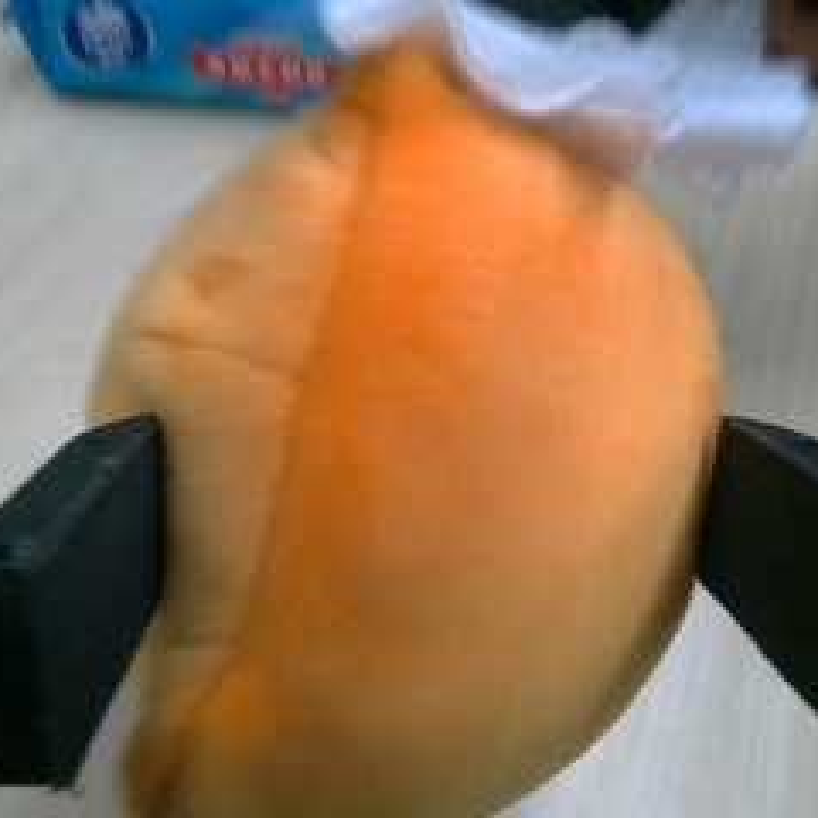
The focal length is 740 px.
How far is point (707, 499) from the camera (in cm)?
9.5
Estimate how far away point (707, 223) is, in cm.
29.2
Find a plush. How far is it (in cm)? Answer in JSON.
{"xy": [414, 339], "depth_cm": 8.0}
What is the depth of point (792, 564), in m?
0.08
